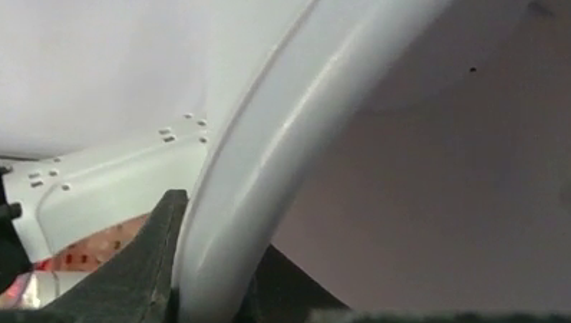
Point <88, 29> lies at roughly 72cm from the camera.
Relative to the camera, point <287, 299> sits at a depth of 9cm.
From the camera's viewpoint, the closer of point <72, 218> and point <83, 30> is point <72, 218>.
Point <152, 102> sits deeper in the scene than point <554, 102>, by 62cm.
From the viewpoint of this photo, point <474, 135> is 21cm away.
